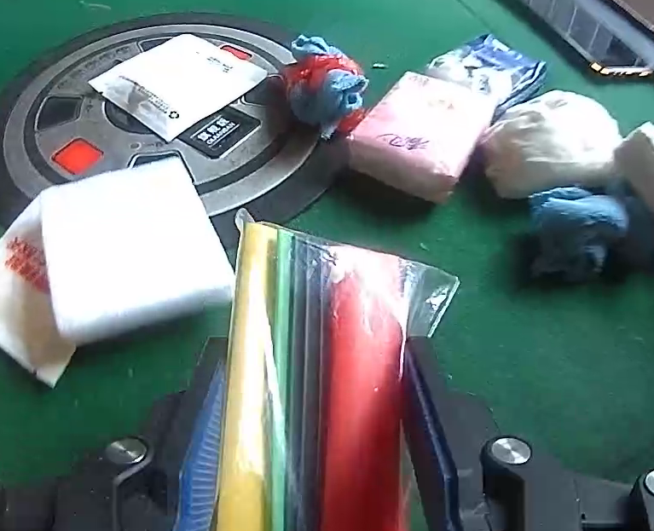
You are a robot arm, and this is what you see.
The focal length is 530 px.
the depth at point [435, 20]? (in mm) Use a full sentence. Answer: Looking through the camera, point [435, 20] is about 386 mm away.
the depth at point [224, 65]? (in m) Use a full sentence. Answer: The distance between the lens and point [224, 65] is 0.304 m.
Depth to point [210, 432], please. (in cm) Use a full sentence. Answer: The z-distance from the camera to point [210, 432] is 9.2 cm.
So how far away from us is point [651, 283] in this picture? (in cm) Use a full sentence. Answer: Point [651, 283] is at a depth of 24.0 cm.
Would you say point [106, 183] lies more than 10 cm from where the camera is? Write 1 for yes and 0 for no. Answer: 1
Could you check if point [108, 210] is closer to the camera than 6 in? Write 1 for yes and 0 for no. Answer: 0
